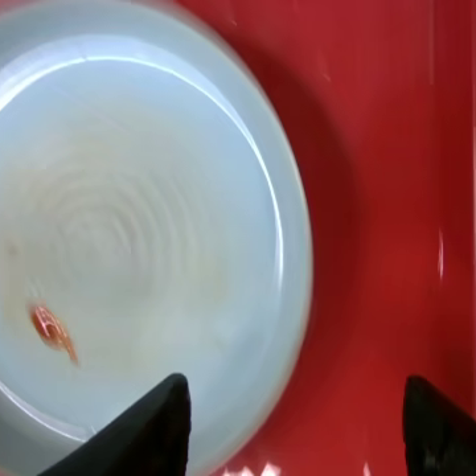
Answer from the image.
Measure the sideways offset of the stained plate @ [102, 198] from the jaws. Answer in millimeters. left 75 millimeters
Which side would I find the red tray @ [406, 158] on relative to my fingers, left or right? right
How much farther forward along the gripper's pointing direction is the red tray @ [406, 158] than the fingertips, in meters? ~0.075 meters
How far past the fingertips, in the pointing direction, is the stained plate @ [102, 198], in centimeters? ~8.2 centimeters
